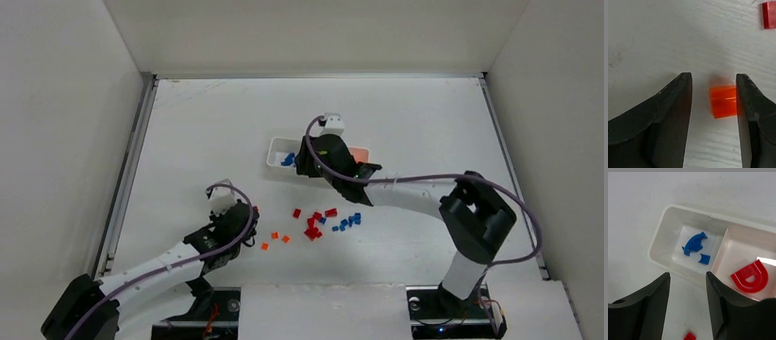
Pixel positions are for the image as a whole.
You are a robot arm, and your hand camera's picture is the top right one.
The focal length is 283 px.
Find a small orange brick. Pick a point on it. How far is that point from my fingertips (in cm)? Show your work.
Where the fingertips would meet: at (717, 79), depth ≈ 14.9 cm
Small orange brick: at (723, 101), depth ≈ 16.1 cm
Ahead = object depth - fingertip depth = 16.1 - 14.9 = 1.2 cm
Right of the fingertips ≈ 0.3 cm
Down from the fingertips ≈ 1.4 cm
Total distance = √(ahead² + right² + down²) = √(1.2² + 0.3² + 1.4²) = 1.9 cm
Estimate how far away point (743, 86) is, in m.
0.120
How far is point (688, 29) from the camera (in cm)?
16.0
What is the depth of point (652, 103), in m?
0.099
